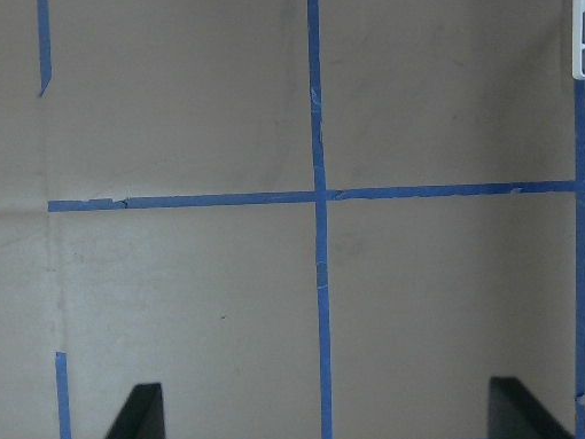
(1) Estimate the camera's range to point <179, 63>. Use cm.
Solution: 47.5
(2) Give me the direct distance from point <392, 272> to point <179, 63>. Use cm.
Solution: 27.2
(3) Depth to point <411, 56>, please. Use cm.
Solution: 47.8
